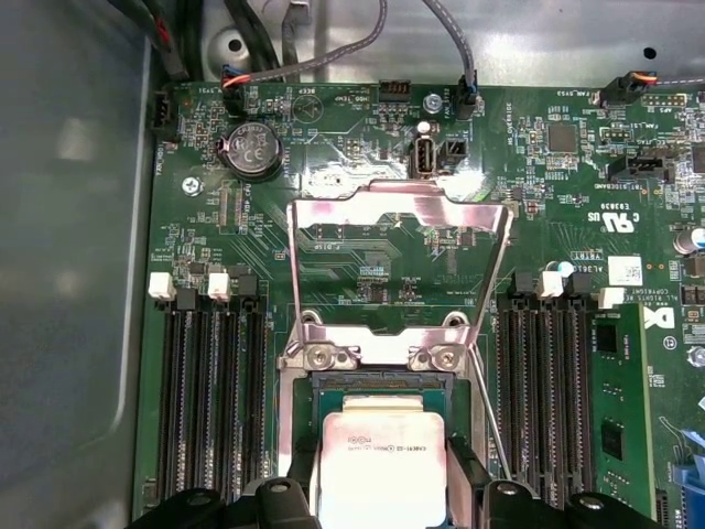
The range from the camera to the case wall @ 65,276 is 0.124 m.
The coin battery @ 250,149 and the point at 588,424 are 0.161 m apart.
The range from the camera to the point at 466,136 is 0.174 m.
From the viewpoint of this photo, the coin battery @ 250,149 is 0.166 m away.
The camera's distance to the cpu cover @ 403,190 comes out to 0.117 m.
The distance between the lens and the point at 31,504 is 0.112 m.
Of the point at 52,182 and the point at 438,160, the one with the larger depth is the point at 438,160.
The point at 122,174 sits 0.154 m from the camera.
